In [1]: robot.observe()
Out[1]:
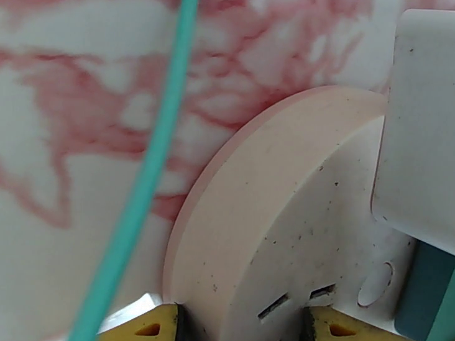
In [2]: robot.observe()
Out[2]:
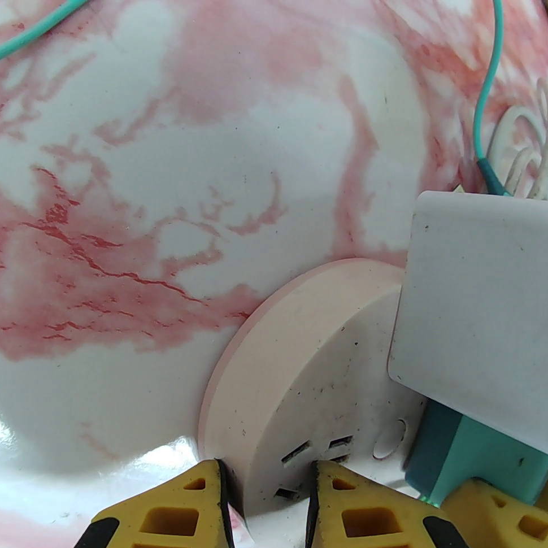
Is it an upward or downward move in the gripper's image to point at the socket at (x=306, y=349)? Go up.
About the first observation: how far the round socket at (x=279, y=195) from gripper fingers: Something like 1.4 in.
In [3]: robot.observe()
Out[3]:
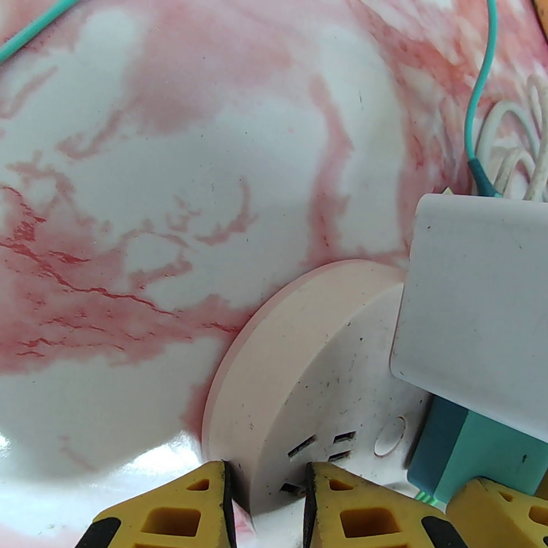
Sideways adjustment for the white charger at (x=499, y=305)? 1.9 in right, roughly.
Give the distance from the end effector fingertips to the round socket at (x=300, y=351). Something like 1.4 in.
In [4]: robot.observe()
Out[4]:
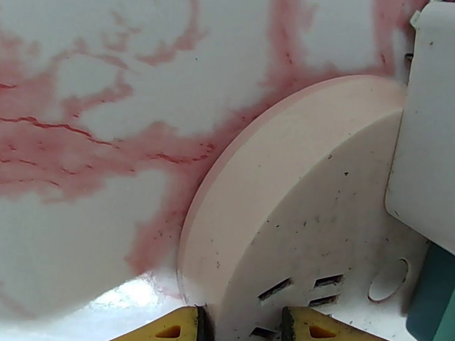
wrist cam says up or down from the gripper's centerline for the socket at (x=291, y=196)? In the picture, up.
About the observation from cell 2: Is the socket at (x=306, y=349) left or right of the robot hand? It's right for the socket at (x=306, y=349).
